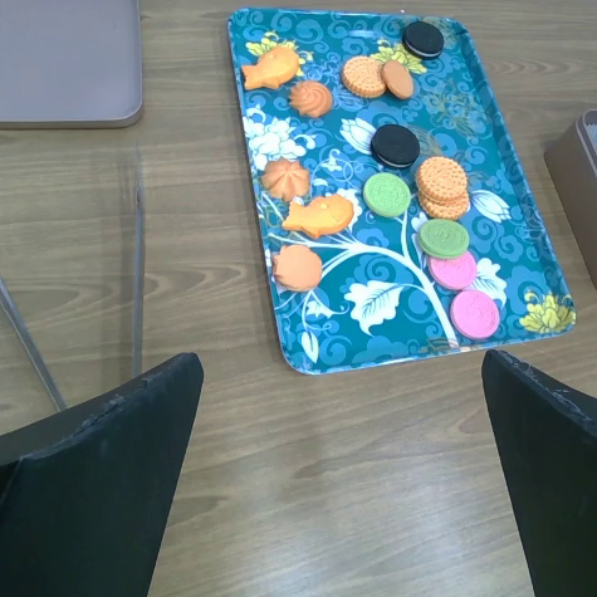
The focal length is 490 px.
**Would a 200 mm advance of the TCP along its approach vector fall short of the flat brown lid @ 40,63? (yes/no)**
yes

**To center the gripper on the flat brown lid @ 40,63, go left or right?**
left

